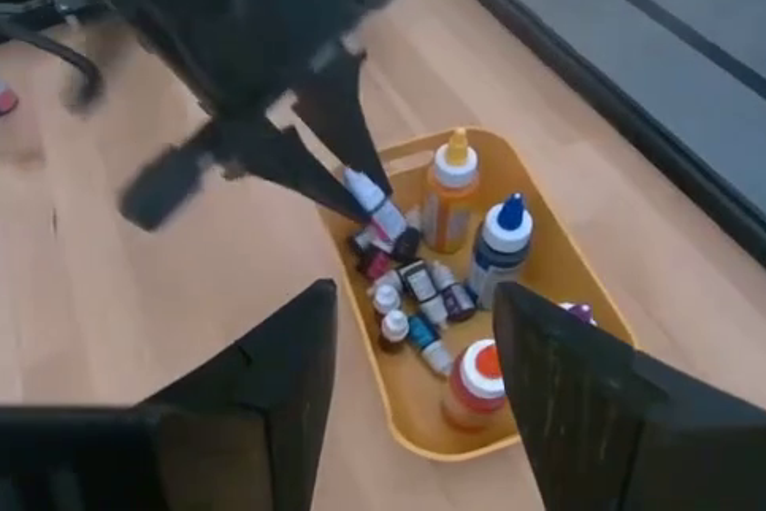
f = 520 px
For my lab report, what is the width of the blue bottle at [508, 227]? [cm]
About 3.1 centimetres across.

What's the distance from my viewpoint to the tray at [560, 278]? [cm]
Depth: 33.6 centimetres.

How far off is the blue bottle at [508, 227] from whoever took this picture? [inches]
Its depth is about 11.8 inches.

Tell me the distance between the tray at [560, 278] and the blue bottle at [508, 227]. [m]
Just about 0.066 metres.

